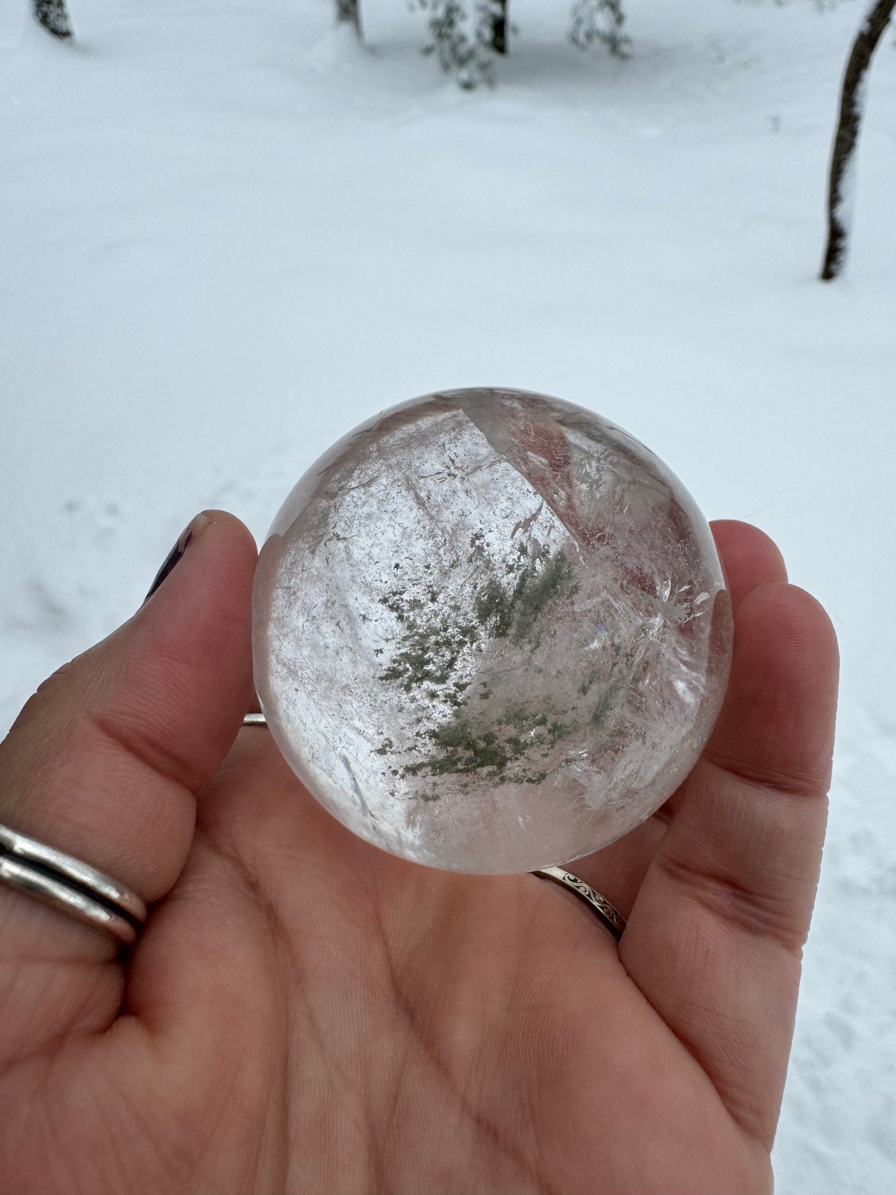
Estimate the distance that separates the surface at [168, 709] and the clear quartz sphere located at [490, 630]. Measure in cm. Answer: 4.1
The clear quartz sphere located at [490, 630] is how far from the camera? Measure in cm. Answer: 11.9
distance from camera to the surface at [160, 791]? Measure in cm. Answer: 13.4
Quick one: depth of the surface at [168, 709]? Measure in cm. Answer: 13.5
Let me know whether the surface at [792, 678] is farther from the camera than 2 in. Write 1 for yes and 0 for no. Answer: 1
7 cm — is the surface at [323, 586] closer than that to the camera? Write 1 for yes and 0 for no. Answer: 0
